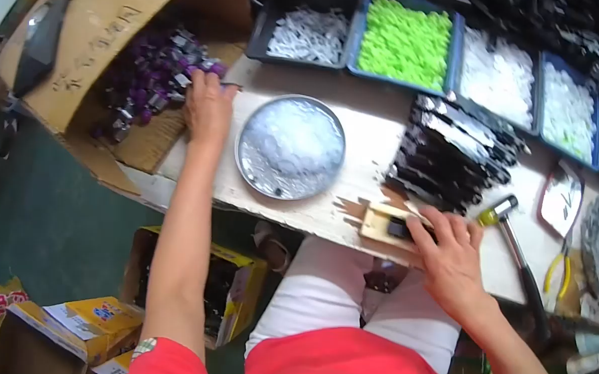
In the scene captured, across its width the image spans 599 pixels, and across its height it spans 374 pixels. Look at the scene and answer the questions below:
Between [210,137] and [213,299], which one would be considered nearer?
[210,137]

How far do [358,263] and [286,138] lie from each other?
0.235 meters

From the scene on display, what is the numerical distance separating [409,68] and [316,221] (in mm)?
245

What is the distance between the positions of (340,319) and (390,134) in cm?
29.3

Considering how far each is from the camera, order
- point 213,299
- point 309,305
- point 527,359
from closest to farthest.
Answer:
point 527,359 < point 309,305 < point 213,299

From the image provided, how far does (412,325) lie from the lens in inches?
19.32

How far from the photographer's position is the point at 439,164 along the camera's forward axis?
348 millimetres

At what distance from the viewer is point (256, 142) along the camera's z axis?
42.1 cm

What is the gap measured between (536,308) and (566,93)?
34.8 cm

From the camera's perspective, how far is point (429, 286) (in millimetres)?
308

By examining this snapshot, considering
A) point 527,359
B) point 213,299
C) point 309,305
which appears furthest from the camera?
point 213,299

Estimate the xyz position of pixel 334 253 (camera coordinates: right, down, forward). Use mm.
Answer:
(56, 105, 480)

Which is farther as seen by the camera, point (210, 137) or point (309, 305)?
point (309, 305)

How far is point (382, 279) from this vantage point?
590 mm

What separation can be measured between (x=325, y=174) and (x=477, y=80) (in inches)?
10.68

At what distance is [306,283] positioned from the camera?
46.8 cm

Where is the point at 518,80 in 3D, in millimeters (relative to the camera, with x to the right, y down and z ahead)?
(331, -171, 365)

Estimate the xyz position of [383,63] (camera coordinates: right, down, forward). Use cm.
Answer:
(11.2, -17.0, 38.9)

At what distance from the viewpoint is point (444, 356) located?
0.441m

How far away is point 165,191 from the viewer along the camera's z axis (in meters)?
0.434

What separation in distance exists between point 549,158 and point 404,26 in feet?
1.017

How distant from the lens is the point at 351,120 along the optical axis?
1.386ft
